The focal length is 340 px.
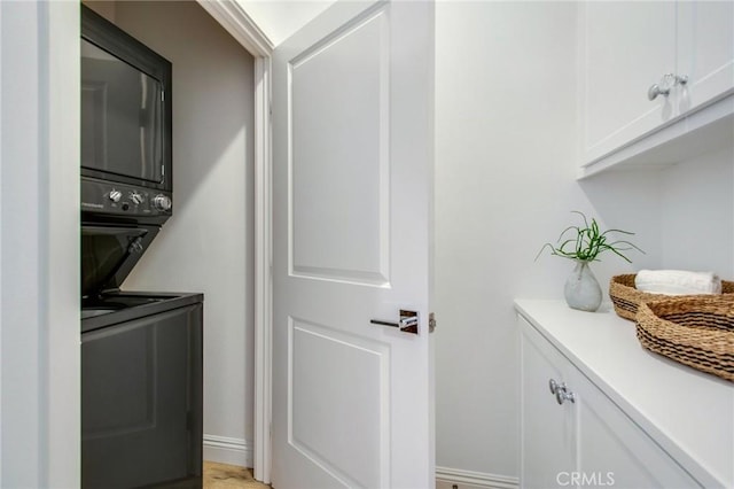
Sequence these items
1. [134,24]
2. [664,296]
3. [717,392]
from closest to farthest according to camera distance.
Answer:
[717,392]
[664,296]
[134,24]

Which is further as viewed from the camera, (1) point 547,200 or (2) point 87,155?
(1) point 547,200

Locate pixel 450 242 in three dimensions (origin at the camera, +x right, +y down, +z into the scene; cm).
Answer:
(39, -1, 160)

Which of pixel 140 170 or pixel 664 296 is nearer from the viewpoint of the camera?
pixel 664 296

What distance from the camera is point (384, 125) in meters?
1.10

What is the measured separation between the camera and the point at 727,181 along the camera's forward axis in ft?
3.54

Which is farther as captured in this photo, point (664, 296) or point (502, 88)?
point (502, 88)

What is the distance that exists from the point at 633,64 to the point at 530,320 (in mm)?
910

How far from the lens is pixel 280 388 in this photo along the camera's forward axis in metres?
1.53

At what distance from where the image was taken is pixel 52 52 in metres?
0.64

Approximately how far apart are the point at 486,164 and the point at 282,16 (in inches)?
46.1

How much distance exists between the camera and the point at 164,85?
1551mm

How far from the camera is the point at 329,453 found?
50.4 inches

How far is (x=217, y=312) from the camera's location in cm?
185

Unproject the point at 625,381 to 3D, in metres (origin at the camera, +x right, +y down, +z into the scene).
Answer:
(0.50, 0.26, 0.65)

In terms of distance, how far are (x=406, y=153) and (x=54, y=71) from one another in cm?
82

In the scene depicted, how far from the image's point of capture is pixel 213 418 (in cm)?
186

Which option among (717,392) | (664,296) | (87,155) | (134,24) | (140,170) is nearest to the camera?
(717,392)

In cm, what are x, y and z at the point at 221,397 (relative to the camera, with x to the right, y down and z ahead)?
(-79, 83, 185)

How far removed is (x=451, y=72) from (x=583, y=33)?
0.55 meters

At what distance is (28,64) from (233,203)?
1.21 metres

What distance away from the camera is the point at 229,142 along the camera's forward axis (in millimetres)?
1821

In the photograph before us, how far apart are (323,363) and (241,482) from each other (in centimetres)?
91
